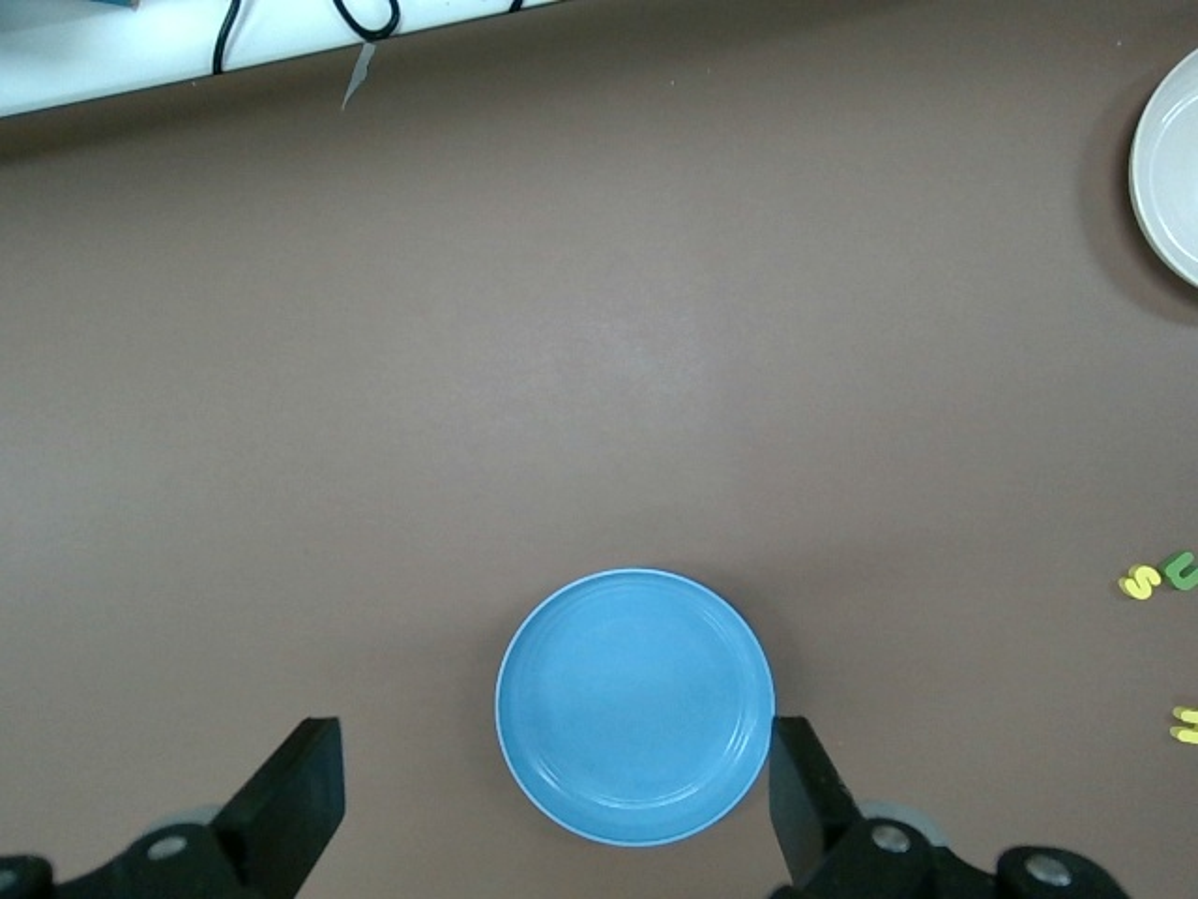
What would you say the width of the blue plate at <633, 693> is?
19.7 cm
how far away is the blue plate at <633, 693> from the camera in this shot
53.0 cm
